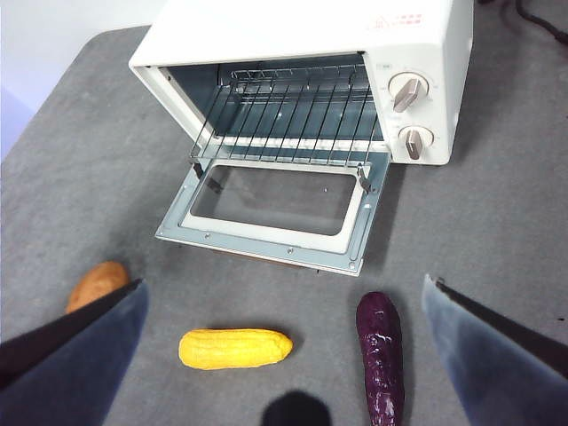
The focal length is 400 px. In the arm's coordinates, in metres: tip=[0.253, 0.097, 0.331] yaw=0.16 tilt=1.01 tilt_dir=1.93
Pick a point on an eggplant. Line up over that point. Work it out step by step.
Eggplant: at (377, 319)
Going straight down, the gripper lands at: (384, 417)
Error right in the image: about 0.006 m
Error up in the image: about 0.085 m
Image right, in the arm's axes = (cos(yaw), sin(yaw)) = (cos(0.16), sin(0.16)) = (0.987, 0.159)
Image up, in the arm's axes = (-sin(yaw), cos(yaw)) = (-0.159, 0.987)
Move = error right * image right + error up * image up = 0.006 * (0.987, 0.159) + 0.085 * (-0.159, 0.987) = (-0.008, 0.085) m
Target = tip + move = (0.253, 0.097) + (-0.008, 0.085) = (0.245, 0.182) m
Distance to move = sqrt((-0.008)^2 + 0.085^2) = 0.085 m
Lined up before the move (within 0.02 m)? 0.085 >= 0.02, so no
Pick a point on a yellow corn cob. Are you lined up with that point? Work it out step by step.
Yellow corn cob: at (240, 348)
Going straight down, the gripper lands at: (384, 417)
Error right in the image: about -0.145 m
Error up in the image: about 0.071 m
Image right, in the arm's axes = (cos(yaw), sin(yaw)) = (cos(0.16), sin(0.16)) = (0.987, 0.159)
Image up, in the arm's axes = (-sin(yaw), cos(yaw)) = (-0.159, 0.987)
Move = error right * image right + error up * image up = -0.145 * (0.987, 0.159) + 0.071 * (-0.159, 0.987) = (-0.154, 0.047) m
Target = tip + move = (0.253, 0.097) + (-0.154, 0.047) = (0.099, 0.144) m
Distance to move = sqrt((-0.154)^2 + 0.047^2) = 0.161 m
Lined up (within 0.02 m)? 0.161 >= 0.02, so no
